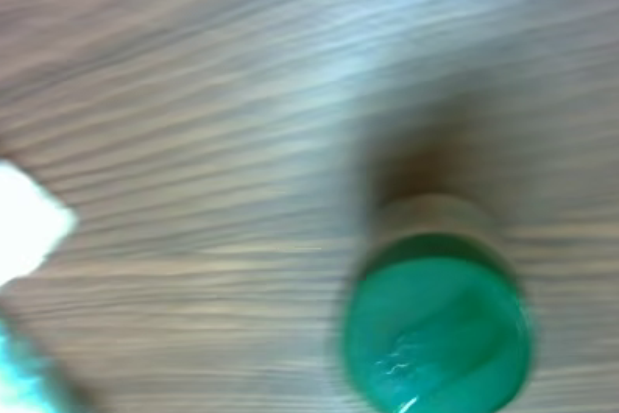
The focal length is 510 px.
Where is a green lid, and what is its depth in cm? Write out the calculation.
Pixel: (437, 342)
Opposite edges: (345, 331), (532, 331)
Span in pixels = 532 - 345 = 187 px
True span ≈ 6.0 cm
Distance from the camera = focal length × true span / span in pixels = 510 × 6.0 / 187 = 16.4 cm
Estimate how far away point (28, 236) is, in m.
0.256
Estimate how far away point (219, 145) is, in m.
0.237
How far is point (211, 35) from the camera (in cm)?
21.9
